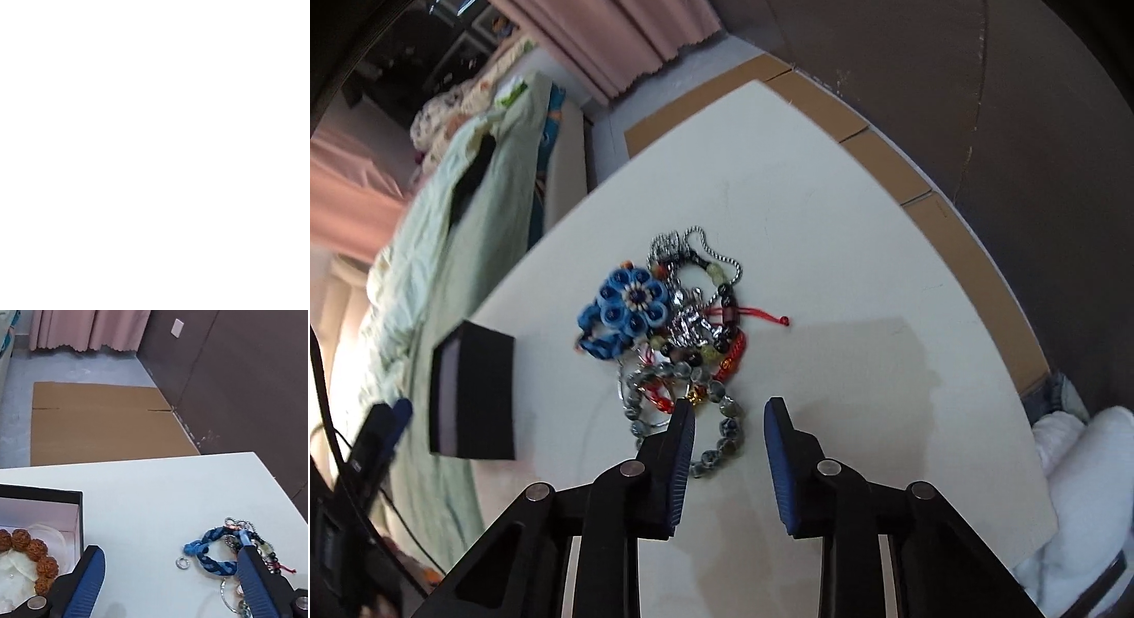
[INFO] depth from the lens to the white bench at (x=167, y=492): 12.4 in
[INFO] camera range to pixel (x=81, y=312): 52.0 in
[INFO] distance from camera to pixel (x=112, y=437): 42.4 in
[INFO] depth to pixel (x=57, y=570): 7.7 in
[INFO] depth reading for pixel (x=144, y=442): 43.6 in
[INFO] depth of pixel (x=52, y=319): 51.0 in
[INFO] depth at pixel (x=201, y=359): 44.2 in
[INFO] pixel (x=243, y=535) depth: 10.3 in
